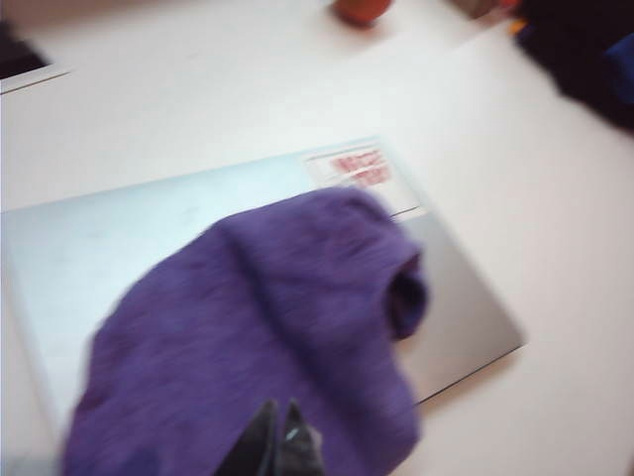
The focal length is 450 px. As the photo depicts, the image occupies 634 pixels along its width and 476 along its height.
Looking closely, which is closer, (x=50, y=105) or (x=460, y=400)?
(x=460, y=400)

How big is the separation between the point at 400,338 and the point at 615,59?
503 mm

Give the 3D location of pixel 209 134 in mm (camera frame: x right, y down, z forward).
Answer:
(-105, -95, 409)

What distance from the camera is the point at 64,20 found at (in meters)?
0.43

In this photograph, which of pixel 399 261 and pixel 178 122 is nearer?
pixel 399 261

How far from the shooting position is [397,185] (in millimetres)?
413

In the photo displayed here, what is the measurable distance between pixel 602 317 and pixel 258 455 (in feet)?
1.43

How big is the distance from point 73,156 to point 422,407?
0.33 m

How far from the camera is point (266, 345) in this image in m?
0.29

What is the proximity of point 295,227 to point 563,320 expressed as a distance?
0.27 meters

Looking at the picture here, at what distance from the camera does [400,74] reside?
538 millimetres

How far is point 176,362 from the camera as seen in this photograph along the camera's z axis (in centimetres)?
28.0

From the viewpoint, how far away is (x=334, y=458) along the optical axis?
0.27 metres

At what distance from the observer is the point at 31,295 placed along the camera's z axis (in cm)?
27.9

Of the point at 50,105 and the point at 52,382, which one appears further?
the point at 50,105

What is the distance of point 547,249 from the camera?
0.45 metres

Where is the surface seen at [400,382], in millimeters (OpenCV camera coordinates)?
(45, 85, 267)
